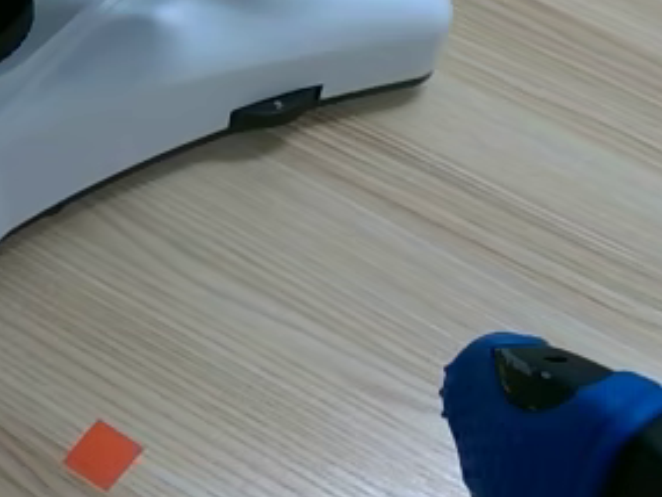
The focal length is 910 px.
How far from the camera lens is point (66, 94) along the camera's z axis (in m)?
0.300

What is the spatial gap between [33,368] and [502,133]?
23.1cm

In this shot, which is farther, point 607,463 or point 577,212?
point 577,212

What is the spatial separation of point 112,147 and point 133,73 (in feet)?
0.095

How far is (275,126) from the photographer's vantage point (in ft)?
1.245

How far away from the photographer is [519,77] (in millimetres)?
446

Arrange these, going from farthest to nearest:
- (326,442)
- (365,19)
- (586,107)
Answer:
(586,107), (365,19), (326,442)

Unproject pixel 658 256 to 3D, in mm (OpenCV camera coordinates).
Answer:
(134, 4, 394)

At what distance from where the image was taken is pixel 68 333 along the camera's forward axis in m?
0.317

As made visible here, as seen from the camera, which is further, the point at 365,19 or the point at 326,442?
the point at 365,19

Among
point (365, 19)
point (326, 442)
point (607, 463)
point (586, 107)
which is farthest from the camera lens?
point (586, 107)

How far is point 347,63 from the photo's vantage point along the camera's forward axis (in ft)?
1.260

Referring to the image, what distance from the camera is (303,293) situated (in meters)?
0.348

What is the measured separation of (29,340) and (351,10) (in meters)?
0.182

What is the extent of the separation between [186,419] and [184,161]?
0.117 m

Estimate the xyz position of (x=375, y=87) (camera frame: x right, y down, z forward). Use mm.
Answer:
(18, -69, 408)

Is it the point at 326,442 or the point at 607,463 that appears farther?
the point at 326,442

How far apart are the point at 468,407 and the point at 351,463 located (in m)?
0.197

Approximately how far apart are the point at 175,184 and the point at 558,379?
28.0 cm

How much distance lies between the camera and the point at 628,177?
16.49 inches

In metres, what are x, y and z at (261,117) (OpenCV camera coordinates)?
(-0.029, -0.052, 0.371)

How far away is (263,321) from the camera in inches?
13.27

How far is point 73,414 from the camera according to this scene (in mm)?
299
